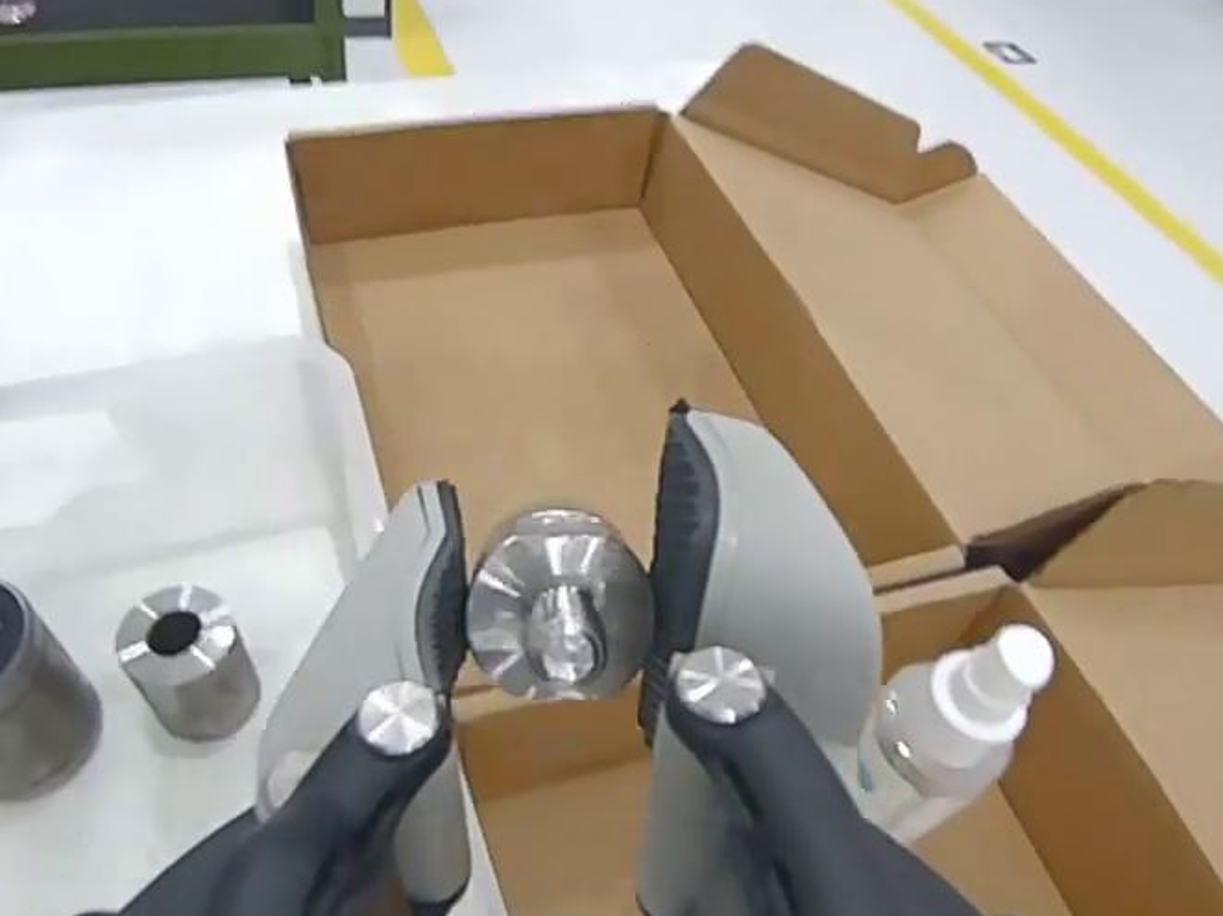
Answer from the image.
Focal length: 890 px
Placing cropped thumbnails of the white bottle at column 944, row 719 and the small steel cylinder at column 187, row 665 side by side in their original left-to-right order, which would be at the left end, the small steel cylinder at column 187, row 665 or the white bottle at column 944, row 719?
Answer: The small steel cylinder
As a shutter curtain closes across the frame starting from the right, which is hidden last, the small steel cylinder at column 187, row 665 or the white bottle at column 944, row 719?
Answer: The small steel cylinder
